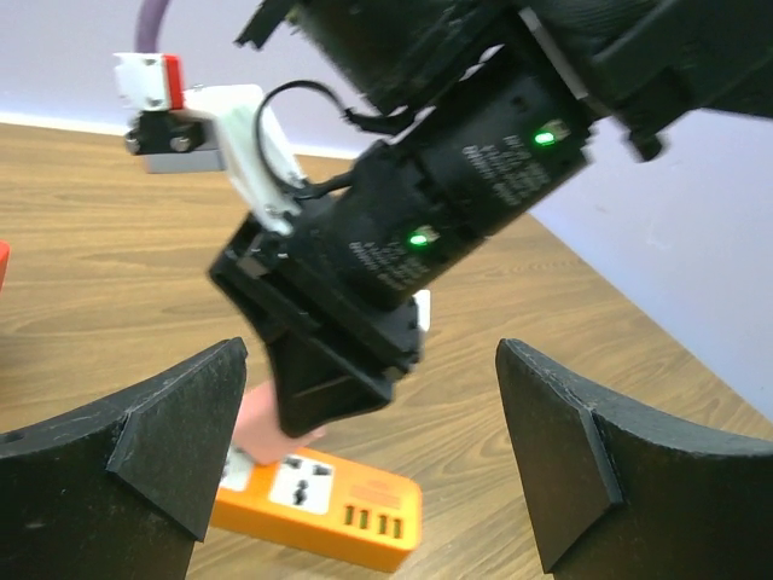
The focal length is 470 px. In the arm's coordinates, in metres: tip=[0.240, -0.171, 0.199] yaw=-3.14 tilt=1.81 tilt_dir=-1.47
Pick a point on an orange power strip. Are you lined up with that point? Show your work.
Orange power strip: at (323, 504)
Spot straight below the gripper: below the image
Error right in the image ≈ 0.027 m
Error up in the image ≈ 0.043 m
Image right, in the arm's axes = (cos(yaw), sin(yaw)) = (cos(-3.14), sin(-3.14)) = (-1.000, -0.002)
Image up, in the arm's axes = (-sin(yaw), cos(yaw)) = (0.002, -1.000)
Move = error right * image right + error up * image up = 0.027 * (-1.000, -0.002) + 0.043 * (0.002, -1.000) = (-0.027, -0.043) m
Goal = tip + move = (0.240, -0.171) + (-0.027, -0.043) = (0.213, -0.214) m
Length of the move = sqrt((-0.027)^2 + (-0.043)^2) = 0.051 m
Lined up (within 0.02 m)? 0.051 >= 0.02, so no
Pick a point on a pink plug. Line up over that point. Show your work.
Pink plug: at (259, 435)
Spot straight below the gripper: below the image
Error right in the image ≈ -0.021 m
Error up in the image ≈ 0.057 m
Image right, in the arm's axes = (cos(yaw), sin(yaw)) = (cos(-3.14), sin(-3.14)) = (-1.000, -0.002)
Image up, in the arm's axes = (-sin(yaw), cos(yaw)) = (0.002, -1.000)
Move = error right * image right + error up * image up = -0.021 * (-1.000, -0.002) + 0.057 * (0.002, -1.000) = (0.021, -0.057) m
Goal = tip + move = (0.240, -0.171) + (0.021, -0.057) = (0.261, -0.228) m
Length of the move = sqrt(0.021^2 + (-0.057)^2) = 0.061 m
Lined up before moving (within 0.02 m)? 0.061 >= 0.02, so no
